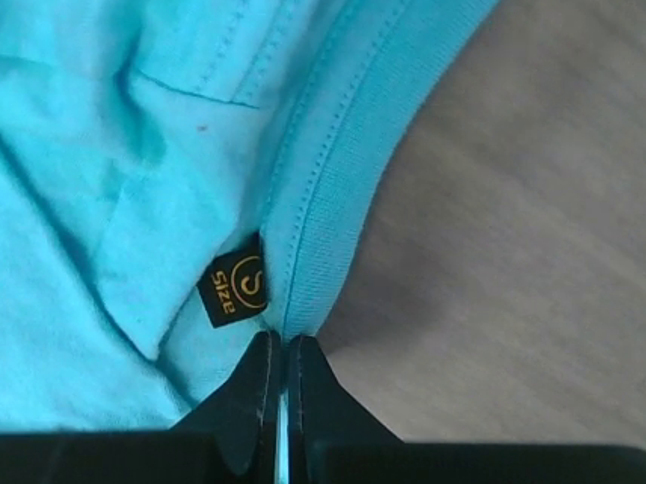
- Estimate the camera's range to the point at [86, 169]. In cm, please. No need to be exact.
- Roughly 12cm from the viewpoint.
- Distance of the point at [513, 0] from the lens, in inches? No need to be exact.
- 5in from the camera.
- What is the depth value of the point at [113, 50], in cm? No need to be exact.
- That's 11cm.
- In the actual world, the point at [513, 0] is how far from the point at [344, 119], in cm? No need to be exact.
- That's roughly 4cm.
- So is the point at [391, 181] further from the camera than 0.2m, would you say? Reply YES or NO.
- NO.
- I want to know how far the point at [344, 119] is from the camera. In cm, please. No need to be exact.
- 12cm or so.
